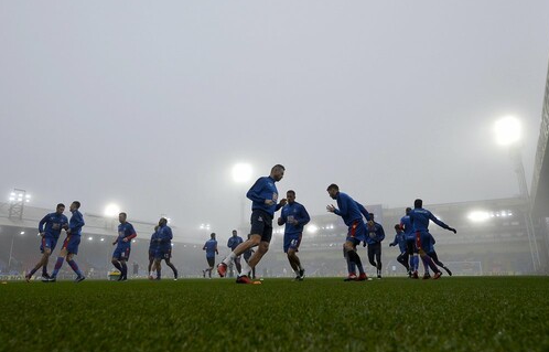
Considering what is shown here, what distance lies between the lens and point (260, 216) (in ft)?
21.9

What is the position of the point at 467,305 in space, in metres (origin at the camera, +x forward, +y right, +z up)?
(3.00, 1.53, -1.02)

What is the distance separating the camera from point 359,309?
8.89 ft

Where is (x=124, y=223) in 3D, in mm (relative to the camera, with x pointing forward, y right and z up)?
(11352, -4745, -1487)

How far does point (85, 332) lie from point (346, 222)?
708 cm

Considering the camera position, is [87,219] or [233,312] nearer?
[233,312]

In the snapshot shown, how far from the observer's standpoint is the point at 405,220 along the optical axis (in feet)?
36.5

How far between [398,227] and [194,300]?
1054 centimetres

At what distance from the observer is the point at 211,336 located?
1.71 m

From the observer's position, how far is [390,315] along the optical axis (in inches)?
95.5

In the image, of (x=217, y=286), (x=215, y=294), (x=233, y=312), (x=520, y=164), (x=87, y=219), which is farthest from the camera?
(x=87, y=219)

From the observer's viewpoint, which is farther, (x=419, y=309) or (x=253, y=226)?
(x=253, y=226)

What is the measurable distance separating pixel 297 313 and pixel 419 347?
1.09m

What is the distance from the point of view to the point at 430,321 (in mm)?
2154

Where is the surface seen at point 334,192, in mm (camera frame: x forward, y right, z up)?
(8135, 1316, -358)

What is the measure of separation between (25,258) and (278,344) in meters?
52.2

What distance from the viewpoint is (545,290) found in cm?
469

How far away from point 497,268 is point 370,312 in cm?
6190

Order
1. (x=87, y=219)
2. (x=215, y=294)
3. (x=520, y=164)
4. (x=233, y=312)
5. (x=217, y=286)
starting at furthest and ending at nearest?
(x=87, y=219), (x=520, y=164), (x=217, y=286), (x=215, y=294), (x=233, y=312)

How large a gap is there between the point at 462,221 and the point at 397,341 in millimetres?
66444

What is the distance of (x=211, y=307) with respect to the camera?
2885 mm

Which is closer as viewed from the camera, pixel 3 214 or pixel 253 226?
pixel 253 226

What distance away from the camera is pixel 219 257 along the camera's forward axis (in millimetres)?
63857
